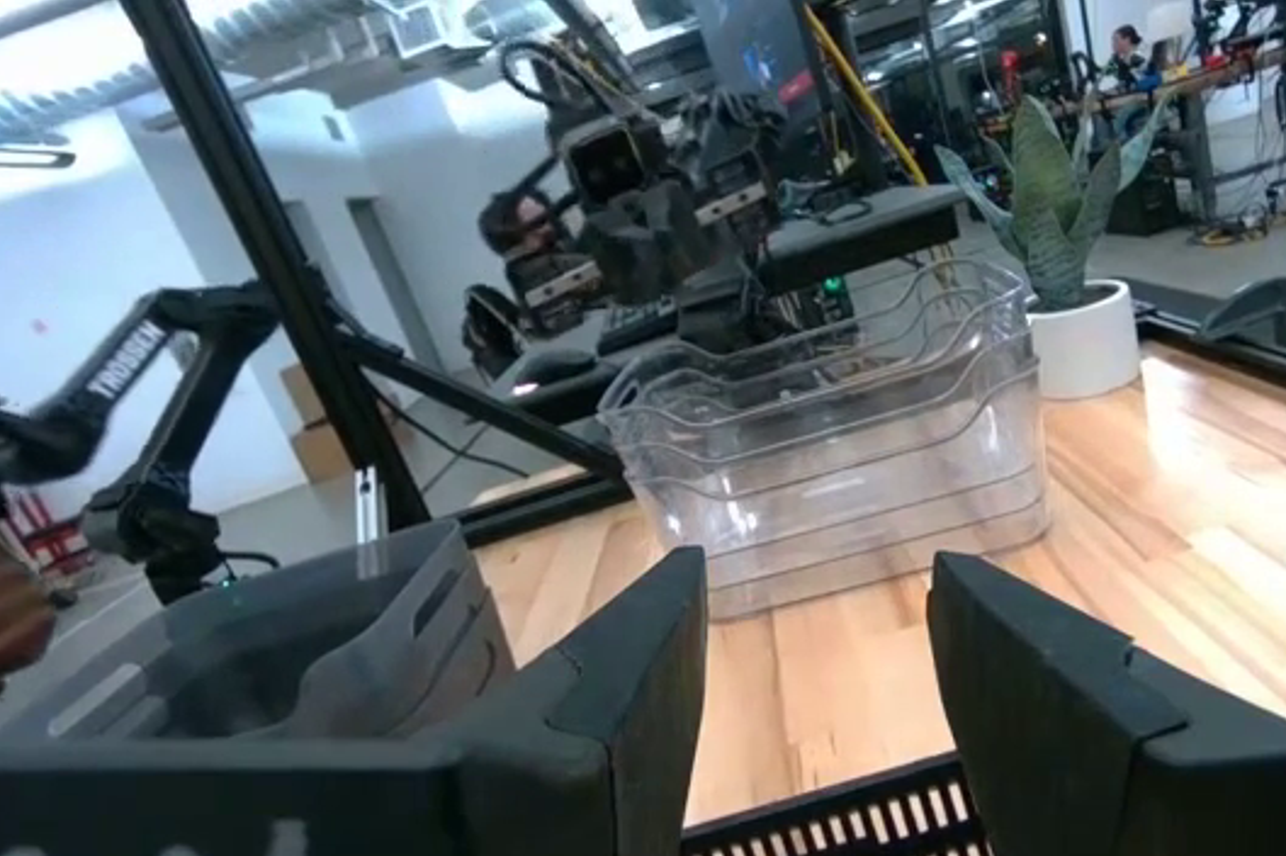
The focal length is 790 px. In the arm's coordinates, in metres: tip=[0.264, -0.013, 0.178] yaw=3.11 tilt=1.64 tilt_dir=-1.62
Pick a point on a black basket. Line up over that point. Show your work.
Black basket: at (886, 823)
Where the gripper would land: below the picture
Offset right in the picture ≈ -0.011 m
Offset up in the picture ≈ 0.114 m
Picture right, in the arm's axes = (cos(yaw), sin(yaw)) = (cos(3.11), sin(3.11)) = (-1.000, 0.032)
Picture up, in the arm's axes = (-sin(yaw), cos(yaw)) = (-0.032, -1.000)
Move = offset right × picture right + offset up × picture up = -0.011 × (-1.000, 0.032) + 0.114 × (-0.032, -1.000) = (0.007, -0.114) m
Target = tip + move = (0.264, -0.013) + (0.007, -0.114) = (0.271, -0.127) m
Length of the move = √(0.007² + (-0.114)²) = 0.114 m
Lined up already (within 0.02 m)? 0.114 ≥ 0.02, so no
